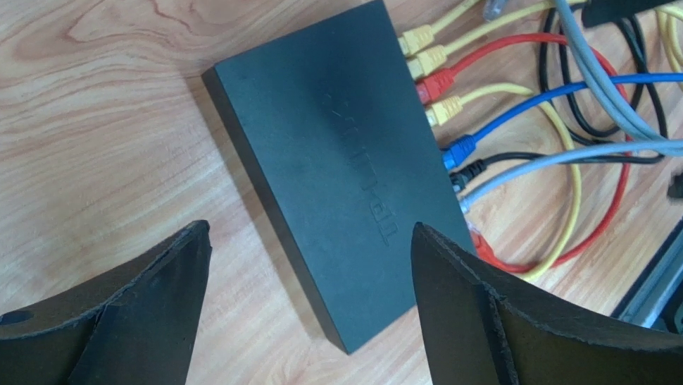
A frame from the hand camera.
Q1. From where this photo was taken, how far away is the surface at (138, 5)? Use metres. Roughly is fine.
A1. approx. 0.20 m

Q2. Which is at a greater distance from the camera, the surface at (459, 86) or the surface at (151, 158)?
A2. the surface at (459, 86)

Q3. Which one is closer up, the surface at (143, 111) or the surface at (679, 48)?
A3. the surface at (143, 111)

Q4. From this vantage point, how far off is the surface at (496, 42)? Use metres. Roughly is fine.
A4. approx. 0.29 m

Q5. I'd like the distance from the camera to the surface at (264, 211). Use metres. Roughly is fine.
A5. approx. 0.24 m

